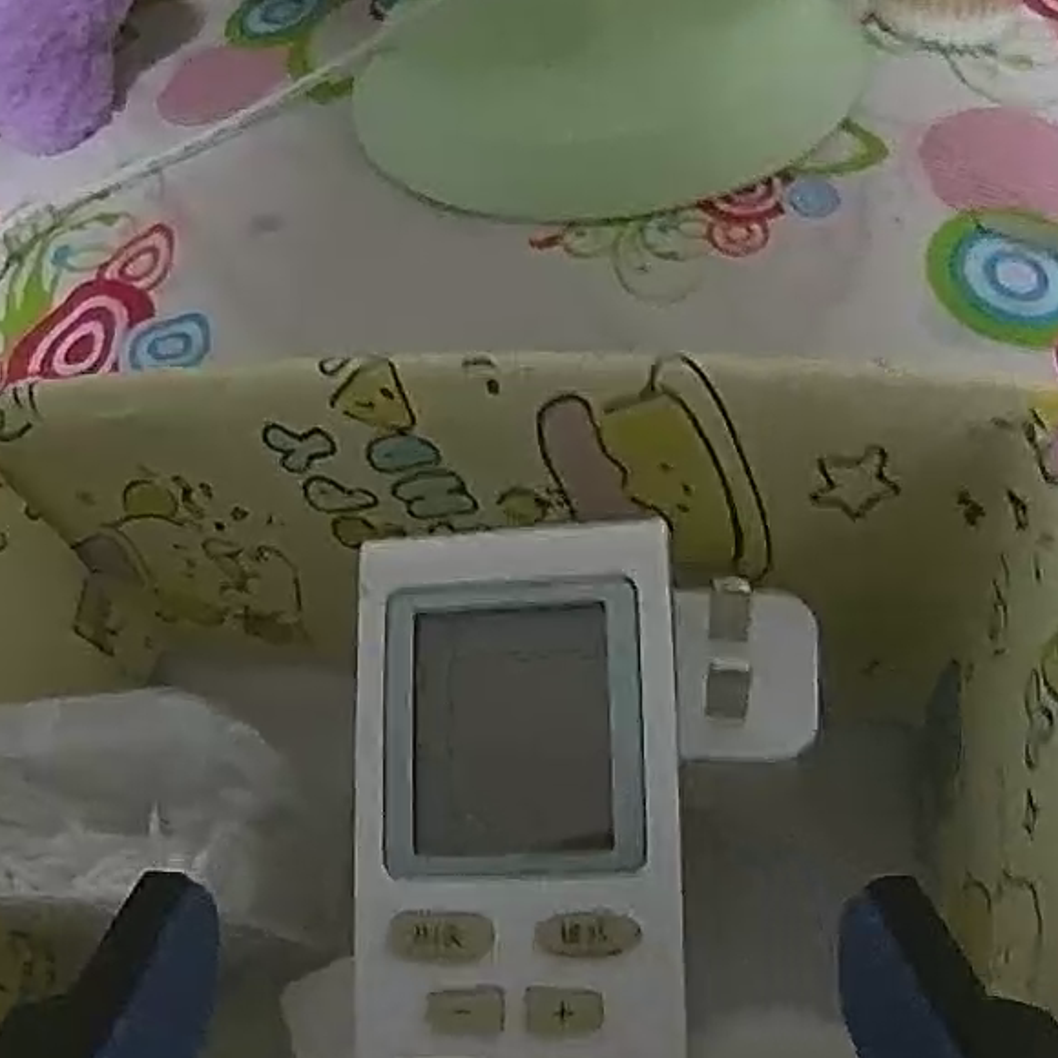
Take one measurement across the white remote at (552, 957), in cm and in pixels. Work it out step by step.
Actual span ≈ 4.3 cm
Endpoints: (356, 957), (681, 957)
Span in pixels = 681 − 356 = 325 px
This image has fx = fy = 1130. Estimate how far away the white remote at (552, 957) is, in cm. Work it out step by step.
Depth = focal length × actual span / span in pixels = 1130 × 4.3 / 325 = 15.0 cm
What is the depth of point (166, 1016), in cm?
10.1
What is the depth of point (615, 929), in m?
0.14
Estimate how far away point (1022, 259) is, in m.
0.28
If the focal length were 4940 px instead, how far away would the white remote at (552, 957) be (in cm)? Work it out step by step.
Depth = focal length × actual span / span in pixels = 4940 × 4.3 / 325 = 65.4 cm
